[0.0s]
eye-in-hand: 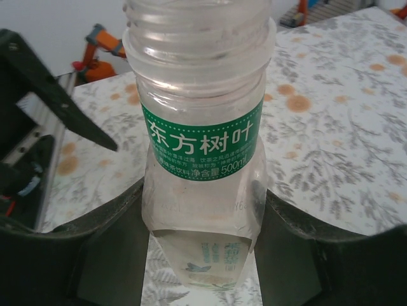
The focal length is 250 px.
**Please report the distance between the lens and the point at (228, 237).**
From the viewpoint of this photo, the point at (228, 237) is 106 mm away.

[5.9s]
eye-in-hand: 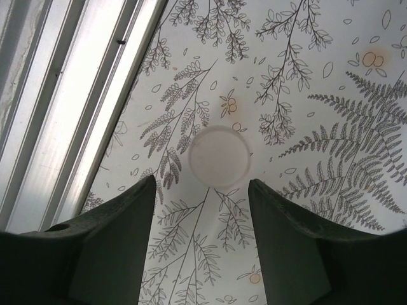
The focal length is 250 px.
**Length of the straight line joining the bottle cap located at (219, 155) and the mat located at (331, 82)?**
The straight-line distance between the bottle cap located at (219, 155) and the mat located at (331, 82) is 87 mm.

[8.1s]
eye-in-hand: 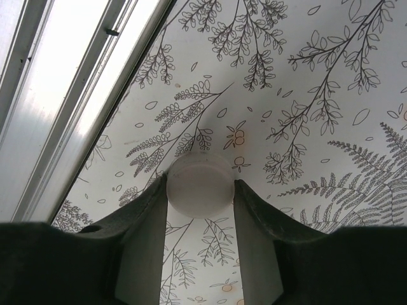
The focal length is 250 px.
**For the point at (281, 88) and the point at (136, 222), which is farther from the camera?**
Of the point at (281, 88) and the point at (136, 222), the one sitting further away is the point at (281, 88).

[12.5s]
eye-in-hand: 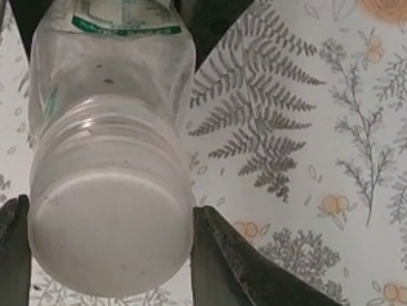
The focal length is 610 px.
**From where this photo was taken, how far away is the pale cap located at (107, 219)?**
The distance between the camera and the pale cap located at (107, 219) comes out to 136 mm.

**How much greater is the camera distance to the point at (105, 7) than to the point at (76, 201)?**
The range offset of the point at (105, 7) beyond the point at (76, 201) is 83 mm.

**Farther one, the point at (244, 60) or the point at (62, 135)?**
Comparing the point at (244, 60) with the point at (62, 135), the object at greater depth is the point at (244, 60).

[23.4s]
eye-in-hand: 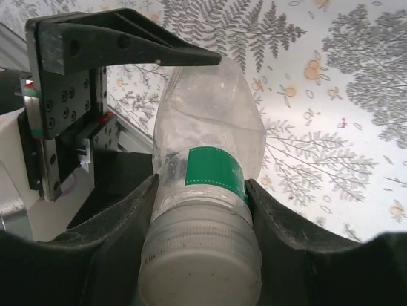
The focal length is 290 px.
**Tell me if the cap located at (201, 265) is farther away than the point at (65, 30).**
No

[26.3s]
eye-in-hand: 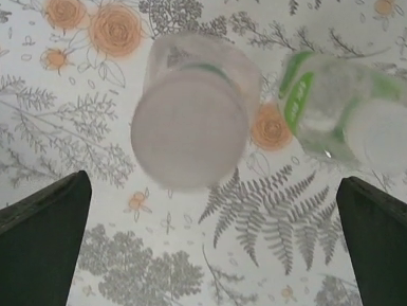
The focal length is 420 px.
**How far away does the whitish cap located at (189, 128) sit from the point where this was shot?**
The whitish cap located at (189, 128) sits 134 mm from the camera.

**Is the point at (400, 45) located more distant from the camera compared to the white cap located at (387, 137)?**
Yes

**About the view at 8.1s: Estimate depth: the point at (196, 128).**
Seen from the camera, the point at (196, 128) lies at a depth of 135 mm.

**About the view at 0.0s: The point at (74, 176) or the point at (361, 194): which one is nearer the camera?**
Of the point at (74, 176) and the point at (361, 194), the lower depth value goes to the point at (361, 194).

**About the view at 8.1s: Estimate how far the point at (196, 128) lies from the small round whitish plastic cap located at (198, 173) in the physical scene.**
The small round whitish plastic cap located at (198, 173) and the point at (196, 128) are 24 mm apart.

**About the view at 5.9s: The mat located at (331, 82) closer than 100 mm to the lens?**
No

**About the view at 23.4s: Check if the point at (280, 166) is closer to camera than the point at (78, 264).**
No

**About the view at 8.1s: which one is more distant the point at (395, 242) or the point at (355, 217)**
Of the two, the point at (395, 242) and the point at (355, 217), the farther is the point at (355, 217).

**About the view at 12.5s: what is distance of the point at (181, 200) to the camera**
The distance between the camera and the point at (181, 200) comes out to 140 mm.

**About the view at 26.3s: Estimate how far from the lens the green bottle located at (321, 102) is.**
The distance from the camera to the green bottle located at (321, 102) is 225 mm.

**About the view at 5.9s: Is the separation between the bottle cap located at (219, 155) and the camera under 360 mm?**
Yes

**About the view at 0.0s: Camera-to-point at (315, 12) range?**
Along the camera's viewing axis, the point at (315, 12) is 611 mm out.

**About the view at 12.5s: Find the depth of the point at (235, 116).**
Measured from the camera, the point at (235, 116) is 387 mm away.

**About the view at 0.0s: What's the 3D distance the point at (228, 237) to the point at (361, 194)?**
The distance of the point at (228, 237) from the point at (361, 194) is about 277 mm.

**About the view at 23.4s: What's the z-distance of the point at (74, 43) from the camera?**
Along the camera's viewing axis, the point at (74, 43) is 138 mm out.

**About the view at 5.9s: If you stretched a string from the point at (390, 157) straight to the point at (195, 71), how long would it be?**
A string stretched from the point at (390, 157) to the point at (195, 71) would measure 147 mm.

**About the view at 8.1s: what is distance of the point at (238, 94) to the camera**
Measured from the camera, the point at (238, 94) is 126 mm away.

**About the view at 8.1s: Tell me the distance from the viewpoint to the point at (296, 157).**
The distance between the camera and the point at (296, 157) comes out to 143 mm.

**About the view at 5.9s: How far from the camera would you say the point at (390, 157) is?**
Seen from the camera, the point at (390, 157) lies at a depth of 172 mm.

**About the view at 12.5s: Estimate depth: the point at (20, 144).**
The distance between the lens and the point at (20, 144) is 358 mm.

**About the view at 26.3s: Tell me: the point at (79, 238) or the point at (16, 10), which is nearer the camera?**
Of the point at (16, 10) and the point at (79, 238), the one nearer the lens is the point at (79, 238).

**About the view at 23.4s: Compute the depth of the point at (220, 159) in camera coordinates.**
As far as I can tell, the point at (220, 159) is 128 mm from the camera.

